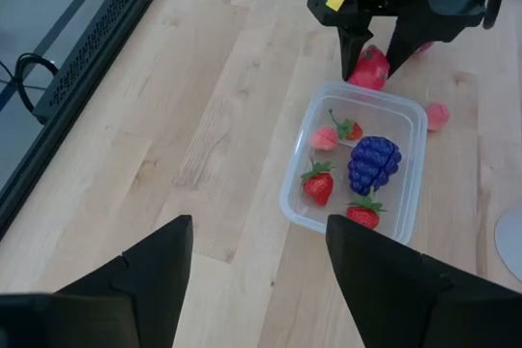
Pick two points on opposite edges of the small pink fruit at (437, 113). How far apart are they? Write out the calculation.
Physical size ~ 3.3 cm
Edges: (436, 102), (440, 130)
Size in pixels = sqrt((440 - 436)**2 + (130 - 102)**2) = 28 px
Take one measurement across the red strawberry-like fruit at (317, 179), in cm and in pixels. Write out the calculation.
Physical size ~ 4.3 cm
Edges: (317, 162), (317, 203)
Size in pixels = 203 - 162 = 41 px
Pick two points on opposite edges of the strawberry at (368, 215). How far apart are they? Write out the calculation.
Physical size ~ 3.2 cm
Edges: (357, 199), (376, 226)
Size in pixels = sqrt((376 - 357)**2 + (226 - 199)**2) = 33 px
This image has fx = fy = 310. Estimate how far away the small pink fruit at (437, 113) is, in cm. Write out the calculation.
Distance = focal length * physical size / size in pixels = 310 * 3.3 / 28 = 36.5 cm
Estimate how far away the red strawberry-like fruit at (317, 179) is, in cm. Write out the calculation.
Distance = focal length * physical size / size in pixels = 310 * 4.3 / 41 = 32.5 cm
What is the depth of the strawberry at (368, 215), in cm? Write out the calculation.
Distance = focal length * physical size / size in pixels = 310 * 3.2 / 33 = 30.1 cm
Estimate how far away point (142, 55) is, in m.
0.454
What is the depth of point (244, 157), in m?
0.378
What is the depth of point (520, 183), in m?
0.345
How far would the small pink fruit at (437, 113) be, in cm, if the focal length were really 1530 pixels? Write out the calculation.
Distance = focal length * physical size / size in pixels = 1530 * 3.3 / 28 = 180.3 cm
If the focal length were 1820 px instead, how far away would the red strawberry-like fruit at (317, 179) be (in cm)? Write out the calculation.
Distance = focal length * physical size / size in pixels = 1820 * 4.3 / 41 = 190.9 cm
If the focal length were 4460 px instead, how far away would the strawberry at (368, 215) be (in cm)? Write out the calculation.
Distance = focal length * physical size / size in pixels = 4460 * 3.2 / 33 = 432.5 cm
